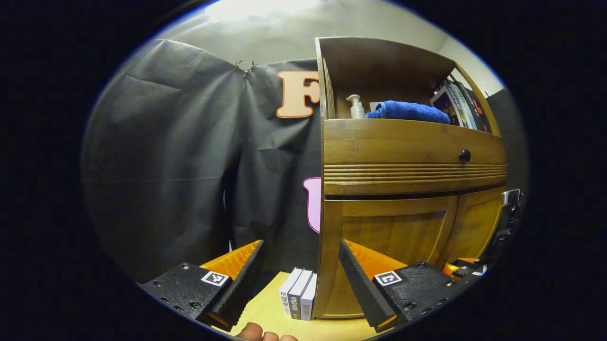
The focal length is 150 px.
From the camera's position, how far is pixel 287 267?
0.63 m

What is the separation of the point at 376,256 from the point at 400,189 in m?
0.16

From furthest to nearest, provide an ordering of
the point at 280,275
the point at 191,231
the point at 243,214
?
1. the point at 280,275
2. the point at 243,214
3. the point at 191,231

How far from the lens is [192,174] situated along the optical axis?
0.39 m

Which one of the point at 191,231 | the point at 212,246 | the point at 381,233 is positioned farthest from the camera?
the point at 212,246

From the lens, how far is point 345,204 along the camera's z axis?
0.24 m

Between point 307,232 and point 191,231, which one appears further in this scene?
point 307,232

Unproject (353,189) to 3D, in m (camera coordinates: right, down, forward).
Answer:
(0.079, 0.032, 0.236)

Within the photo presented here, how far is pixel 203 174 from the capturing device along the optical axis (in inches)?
16.49

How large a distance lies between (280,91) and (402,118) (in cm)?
62.7

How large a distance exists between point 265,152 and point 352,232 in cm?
51.1

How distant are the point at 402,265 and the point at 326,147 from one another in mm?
221

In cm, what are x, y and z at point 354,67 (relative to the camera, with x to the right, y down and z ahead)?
(20.1, -48.1, 44.6)

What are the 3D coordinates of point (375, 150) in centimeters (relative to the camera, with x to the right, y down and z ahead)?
(11.8, -4.0, 22.8)

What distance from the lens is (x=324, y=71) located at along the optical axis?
292 mm

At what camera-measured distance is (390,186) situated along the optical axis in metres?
0.22

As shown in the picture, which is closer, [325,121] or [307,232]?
[325,121]

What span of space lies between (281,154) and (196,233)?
1.581 ft

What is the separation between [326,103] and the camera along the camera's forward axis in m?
0.28

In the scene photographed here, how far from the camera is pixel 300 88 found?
64.3 centimetres

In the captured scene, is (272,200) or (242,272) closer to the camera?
(242,272)

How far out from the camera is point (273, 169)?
0.62m

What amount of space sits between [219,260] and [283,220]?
0.57m
